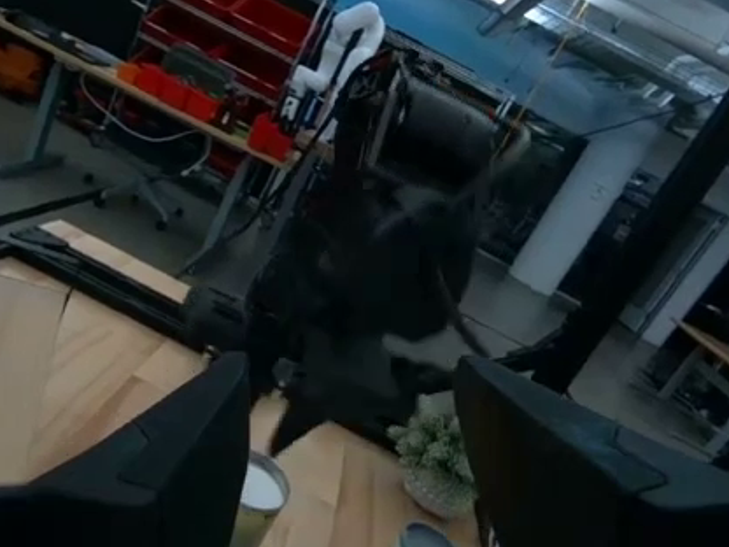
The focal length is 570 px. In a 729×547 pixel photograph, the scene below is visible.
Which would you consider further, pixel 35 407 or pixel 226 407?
pixel 35 407

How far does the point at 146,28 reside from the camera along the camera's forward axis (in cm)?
412.5

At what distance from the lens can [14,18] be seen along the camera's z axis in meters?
3.114

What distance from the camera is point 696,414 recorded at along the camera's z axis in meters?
5.343

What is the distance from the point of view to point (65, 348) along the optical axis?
63.7 centimetres

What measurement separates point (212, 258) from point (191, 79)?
1.063m

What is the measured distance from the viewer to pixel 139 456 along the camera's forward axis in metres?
0.062

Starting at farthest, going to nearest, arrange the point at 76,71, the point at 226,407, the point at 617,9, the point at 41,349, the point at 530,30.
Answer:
the point at 530,30 → the point at 617,9 → the point at 76,71 → the point at 41,349 → the point at 226,407

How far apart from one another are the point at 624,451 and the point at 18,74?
5.242 m

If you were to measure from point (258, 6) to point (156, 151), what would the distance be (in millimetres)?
1580

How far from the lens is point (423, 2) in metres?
5.415

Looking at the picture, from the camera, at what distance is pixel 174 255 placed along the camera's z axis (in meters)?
3.308

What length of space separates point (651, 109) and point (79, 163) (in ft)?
16.721

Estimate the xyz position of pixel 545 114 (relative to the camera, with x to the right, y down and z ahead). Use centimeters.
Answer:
(172.5, -152.3, 566.1)

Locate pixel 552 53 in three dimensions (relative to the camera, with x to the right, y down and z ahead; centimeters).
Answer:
(175.0, -206.2, 553.5)

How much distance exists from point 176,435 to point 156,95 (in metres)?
3.393

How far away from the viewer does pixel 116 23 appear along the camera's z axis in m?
3.976

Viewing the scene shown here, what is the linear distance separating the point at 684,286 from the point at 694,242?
1.496 feet

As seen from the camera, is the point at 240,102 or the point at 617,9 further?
the point at 617,9

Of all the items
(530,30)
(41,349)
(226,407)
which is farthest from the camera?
(530,30)

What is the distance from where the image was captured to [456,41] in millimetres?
5501

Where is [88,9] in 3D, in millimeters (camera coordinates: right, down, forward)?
(-1955, -1871, 3862)
